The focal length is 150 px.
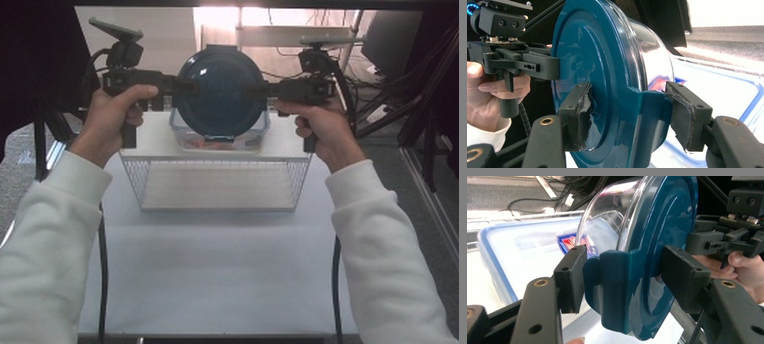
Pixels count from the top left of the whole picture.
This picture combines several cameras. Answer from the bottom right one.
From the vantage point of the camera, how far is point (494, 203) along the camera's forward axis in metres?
1.416

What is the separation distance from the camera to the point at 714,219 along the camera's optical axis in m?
0.255

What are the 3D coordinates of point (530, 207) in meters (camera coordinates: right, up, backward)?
(-0.908, 0.559, -1.621)

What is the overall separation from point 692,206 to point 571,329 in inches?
15.77

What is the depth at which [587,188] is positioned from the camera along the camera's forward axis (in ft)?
7.011

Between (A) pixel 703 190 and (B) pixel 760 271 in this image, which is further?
(A) pixel 703 190

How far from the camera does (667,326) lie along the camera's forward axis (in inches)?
23.31

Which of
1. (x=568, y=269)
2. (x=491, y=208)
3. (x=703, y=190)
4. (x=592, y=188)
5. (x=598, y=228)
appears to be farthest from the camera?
(x=592, y=188)

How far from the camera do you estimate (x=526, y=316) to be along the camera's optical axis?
5.5 cm

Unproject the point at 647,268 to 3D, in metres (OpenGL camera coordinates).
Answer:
(0.022, -0.005, -0.100)

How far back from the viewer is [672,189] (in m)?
0.104

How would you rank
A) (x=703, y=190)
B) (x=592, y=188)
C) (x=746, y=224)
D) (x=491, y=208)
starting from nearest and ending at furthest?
(x=746, y=224) → (x=703, y=190) → (x=491, y=208) → (x=592, y=188)

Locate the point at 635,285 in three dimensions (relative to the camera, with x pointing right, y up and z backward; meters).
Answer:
(0.013, -0.016, -0.092)

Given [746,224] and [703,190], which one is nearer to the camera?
[746,224]

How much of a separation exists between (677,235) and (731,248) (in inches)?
2.66

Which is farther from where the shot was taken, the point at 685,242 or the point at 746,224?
the point at 746,224

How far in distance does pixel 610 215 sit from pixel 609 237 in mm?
19

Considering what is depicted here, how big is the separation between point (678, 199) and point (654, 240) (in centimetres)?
5.0

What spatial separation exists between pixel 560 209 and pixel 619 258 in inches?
74.53

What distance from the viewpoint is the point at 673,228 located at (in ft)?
0.436

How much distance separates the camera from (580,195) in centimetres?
208.2

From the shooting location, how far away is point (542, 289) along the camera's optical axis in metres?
0.070

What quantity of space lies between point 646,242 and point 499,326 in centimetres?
8.2
